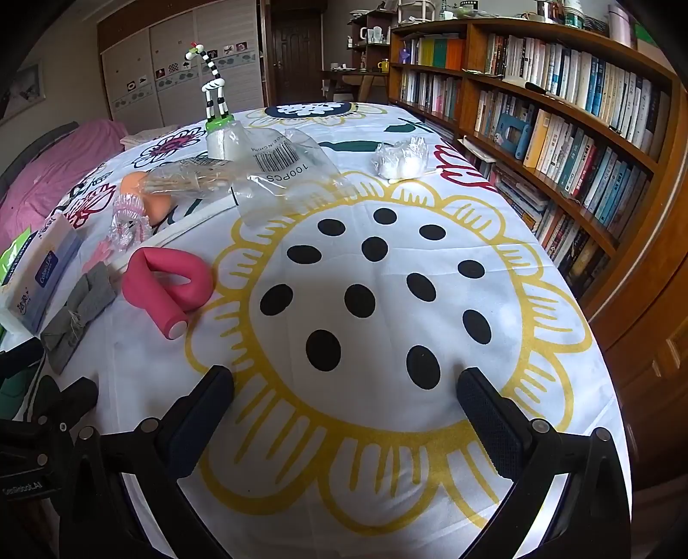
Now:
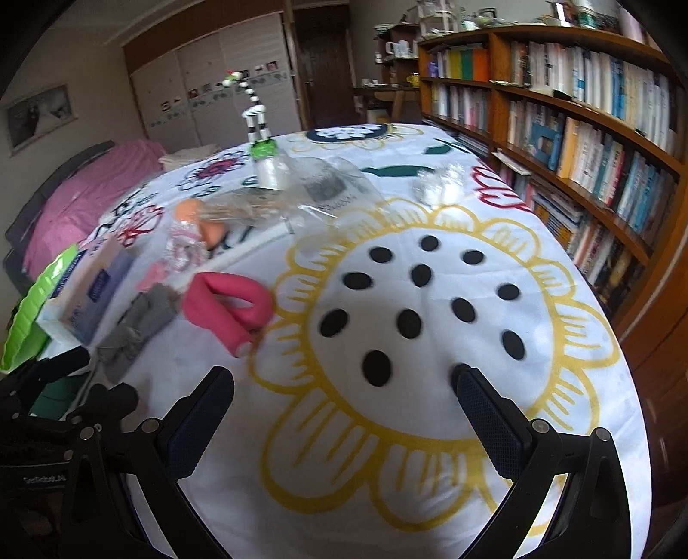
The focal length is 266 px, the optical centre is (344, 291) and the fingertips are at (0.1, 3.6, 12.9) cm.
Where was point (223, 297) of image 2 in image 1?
[161, 274]
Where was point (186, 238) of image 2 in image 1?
[129, 212]
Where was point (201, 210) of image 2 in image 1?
[146, 183]
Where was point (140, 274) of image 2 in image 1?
[87, 255]
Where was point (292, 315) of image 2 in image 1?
[233, 292]
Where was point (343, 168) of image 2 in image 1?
[297, 139]
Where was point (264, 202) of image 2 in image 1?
[211, 174]
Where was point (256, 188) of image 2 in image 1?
[204, 159]
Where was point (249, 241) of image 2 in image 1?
[194, 215]
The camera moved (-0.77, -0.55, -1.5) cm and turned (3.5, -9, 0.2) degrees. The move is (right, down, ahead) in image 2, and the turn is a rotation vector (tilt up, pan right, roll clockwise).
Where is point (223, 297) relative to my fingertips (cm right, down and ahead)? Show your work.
Same point in image 1: (161, 274)
Lens distortion: too large to triangulate
Depth by eye ≈ 17.7 cm
Right of the camera ≈ -8.7 cm
Down from the camera ≈ 0.4 cm
From the fingertips = (right, down, depth) - fingertips = (-8.7, 0.4, 17.7) - (0.1, 3.6, 12.9) = (-8.8, -3.2, 4.8) cm
Between the fingers? no
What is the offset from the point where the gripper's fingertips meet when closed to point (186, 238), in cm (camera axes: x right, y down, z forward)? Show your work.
Same point in image 1: (129, 212)
Lens distortion: too large to triangulate
Depth by eye ≈ 19.2 cm
Right of the camera ≈ -13.3 cm
Down from the camera ≈ -4.6 cm
From the fingertips = (right, down, depth) - fingertips = (-13.3, -4.6, 19.2) - (0.1, 3.6, 12.9) = (-13.4, -8.2, 6.3) cm
Between the fingers? no
